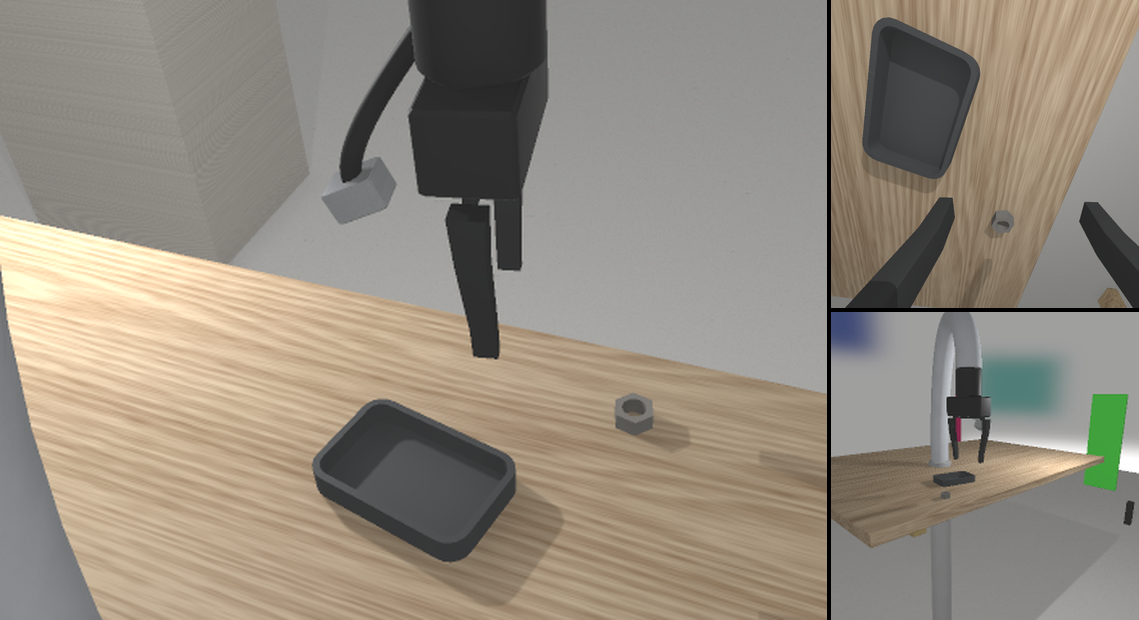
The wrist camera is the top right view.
Operator: Between the tray at <916, 99> and the nut at <1002, 224>, how much farther out is the latter?
Robot: 0.055 meters
Operator: Depth check: which is nearer the camera, point <1021, 221> or point <832, 65>?
Robot: Point <832, 65>
Operator: Could you work out the distance between the tray at <916, 99> and the nut at <1002, 224>?
Robot: 0.182 meters
Operator: How far does point <895, 112> lie from the point of view of this shot?
Robot: 0.180 meters
Operator: i need the depth for point <878, 4>
Robot: 0.147 meters
Operator: What depth would a depth sensor at the camera report for point <892, 104>?
Robot: 0.177 meters
Operator: Distance from camera: which is greater, point <929, 124> or point <986, 228>?
Robot: Point <986, 228>
Operator: Could you tell me how far apart point <892, 104> and point <929, 124> really are?
Robot: 0.038 meters
